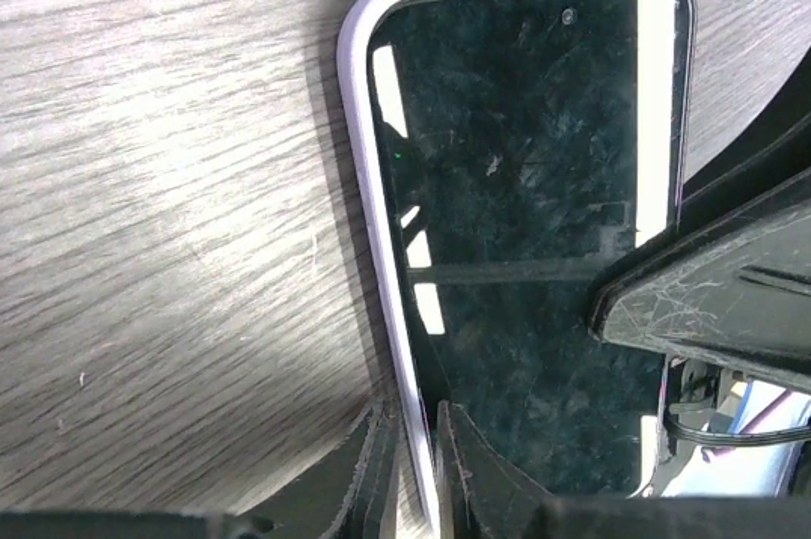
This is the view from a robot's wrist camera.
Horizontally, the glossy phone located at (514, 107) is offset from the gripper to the right.
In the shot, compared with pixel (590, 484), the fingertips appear higher.
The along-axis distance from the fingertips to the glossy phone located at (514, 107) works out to 0.036 m.
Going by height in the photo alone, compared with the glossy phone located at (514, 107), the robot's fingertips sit lower.
